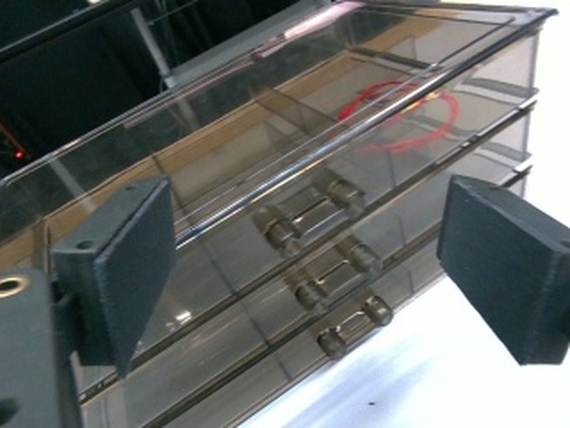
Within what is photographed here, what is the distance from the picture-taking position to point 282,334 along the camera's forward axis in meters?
0.158

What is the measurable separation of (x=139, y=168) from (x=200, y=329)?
0.126 meters

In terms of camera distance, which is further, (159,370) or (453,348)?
(453,348)

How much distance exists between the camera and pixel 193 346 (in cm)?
13.9

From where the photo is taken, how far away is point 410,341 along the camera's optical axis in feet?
0.587

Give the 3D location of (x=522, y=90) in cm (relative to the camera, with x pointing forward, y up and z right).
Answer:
(15.6, 5.0, 9.6)

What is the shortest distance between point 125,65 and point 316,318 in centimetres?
170.0

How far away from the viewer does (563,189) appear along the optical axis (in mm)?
216

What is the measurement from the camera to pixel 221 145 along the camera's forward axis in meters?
0.244

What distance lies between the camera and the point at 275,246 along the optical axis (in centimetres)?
12.9

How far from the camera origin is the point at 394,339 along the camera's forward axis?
0.598ft

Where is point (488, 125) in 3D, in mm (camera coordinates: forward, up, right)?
(159, 36, 84)

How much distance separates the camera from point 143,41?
4.917 feet

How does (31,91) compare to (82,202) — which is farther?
(31,91)

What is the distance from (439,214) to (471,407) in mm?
79

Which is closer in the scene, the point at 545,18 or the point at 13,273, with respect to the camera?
the point at 13,273

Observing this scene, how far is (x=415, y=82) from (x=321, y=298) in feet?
0.283

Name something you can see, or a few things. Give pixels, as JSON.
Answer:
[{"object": "red ring", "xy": [401, 115]}]
